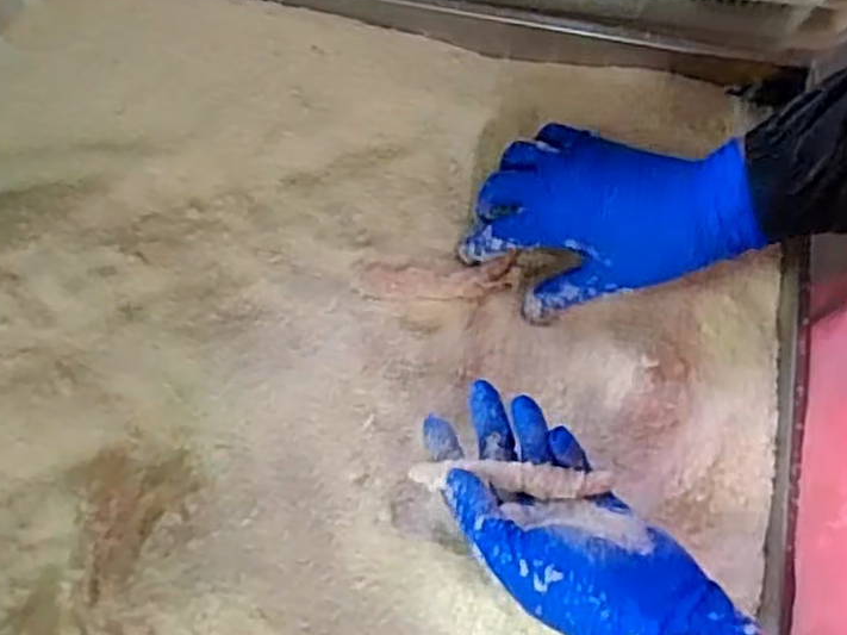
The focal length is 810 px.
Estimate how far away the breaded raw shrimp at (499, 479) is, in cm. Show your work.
Opposite edges: (408, 470), (611, 487)
Real size ≈ 10.9 cm
Size in the image = sqrt((611 - 408)^2 + (487 - 470)^2) = 204 px
Distance = focal length * real size / size in the image = 810 * 10.9 / 204 = 43.3 cm
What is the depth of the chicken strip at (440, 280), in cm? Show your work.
Opposite edges: (359, 283), (521, 274)
Real size ≈ 10.3 cm
Size in the image = sqrt((521 - 359)^2 + (283 - 274)^2) = 162 px
Distance = focal length * real size / size in the image = 810 * 10.3 / 162 = 51.5 cm
